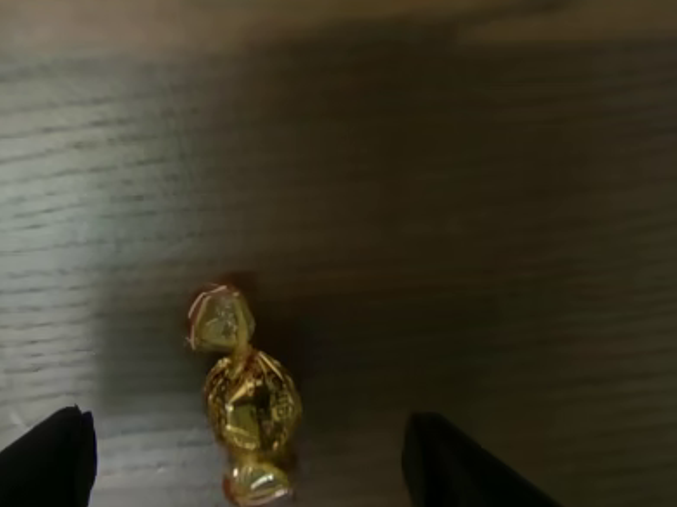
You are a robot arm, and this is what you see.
Straight-line distance, gripper fingertips to the gold-wrapped candy near column 246, row 398? I need it in cm.
Answer: 2.4 centimetres.
